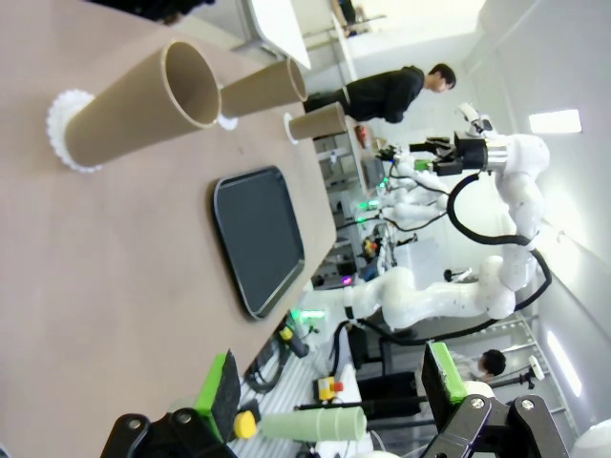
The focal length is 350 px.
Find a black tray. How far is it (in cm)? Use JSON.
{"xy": [260, 236], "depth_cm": 69.3}
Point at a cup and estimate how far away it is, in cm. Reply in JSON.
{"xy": [166, 99], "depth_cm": 24.3}
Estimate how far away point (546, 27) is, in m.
2.17
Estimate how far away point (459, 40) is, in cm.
360.3
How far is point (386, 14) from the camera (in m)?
3.55
